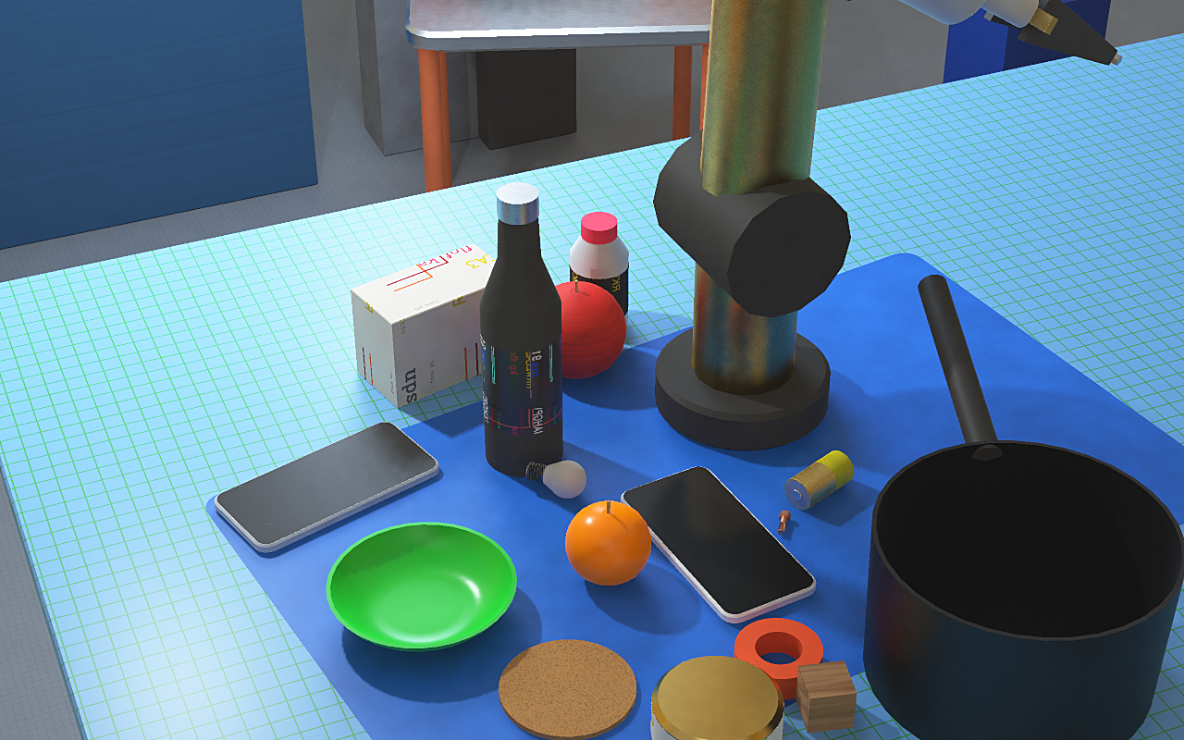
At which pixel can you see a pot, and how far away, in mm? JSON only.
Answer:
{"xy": [1015, 575], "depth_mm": 1453}

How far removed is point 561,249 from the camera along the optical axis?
5.965 ft

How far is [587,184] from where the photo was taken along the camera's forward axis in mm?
1911

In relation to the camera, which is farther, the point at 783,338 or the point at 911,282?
the point at 911,282

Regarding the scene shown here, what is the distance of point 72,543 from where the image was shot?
1490mm

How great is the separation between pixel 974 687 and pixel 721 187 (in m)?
0.417

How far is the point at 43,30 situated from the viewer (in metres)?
2.955

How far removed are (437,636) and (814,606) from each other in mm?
263

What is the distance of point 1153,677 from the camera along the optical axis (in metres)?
1.311

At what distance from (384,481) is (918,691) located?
0.446 m

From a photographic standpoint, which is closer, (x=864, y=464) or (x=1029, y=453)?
(x=1029, y=453)

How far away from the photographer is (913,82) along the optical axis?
356.4 cm

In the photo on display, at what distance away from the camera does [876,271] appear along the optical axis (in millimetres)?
1787

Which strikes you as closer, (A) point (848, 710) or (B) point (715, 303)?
(A) point (848, 710)

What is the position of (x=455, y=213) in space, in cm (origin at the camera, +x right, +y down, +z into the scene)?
(-12.4, -14.3, 186.9)

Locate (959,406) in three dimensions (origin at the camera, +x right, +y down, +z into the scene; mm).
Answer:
(256, 25, 1429)

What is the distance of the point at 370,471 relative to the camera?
60.83 inches

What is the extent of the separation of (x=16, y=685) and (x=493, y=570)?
1.107m
